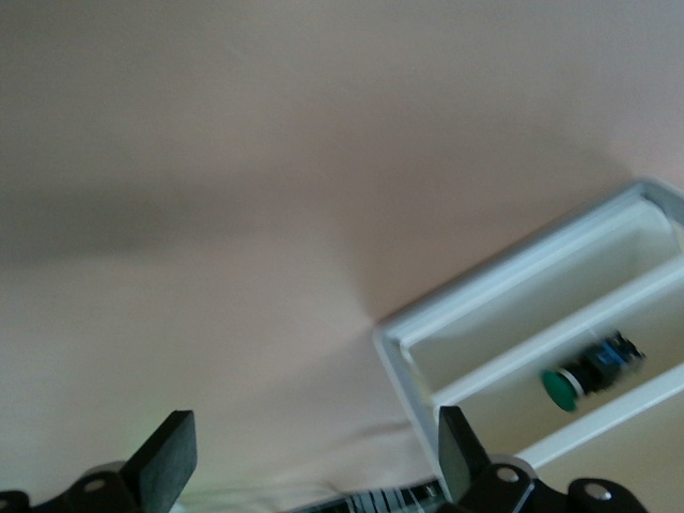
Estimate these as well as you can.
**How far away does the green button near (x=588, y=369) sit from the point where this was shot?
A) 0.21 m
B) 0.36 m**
B

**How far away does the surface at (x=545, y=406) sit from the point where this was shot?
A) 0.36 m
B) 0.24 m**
A

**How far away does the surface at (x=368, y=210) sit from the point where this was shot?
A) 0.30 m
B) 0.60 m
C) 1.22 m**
A

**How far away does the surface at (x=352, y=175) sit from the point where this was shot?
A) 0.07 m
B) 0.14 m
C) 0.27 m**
C

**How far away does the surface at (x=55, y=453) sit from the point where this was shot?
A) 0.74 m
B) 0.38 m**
B

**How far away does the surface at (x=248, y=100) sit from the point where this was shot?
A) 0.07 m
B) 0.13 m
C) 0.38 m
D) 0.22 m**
D

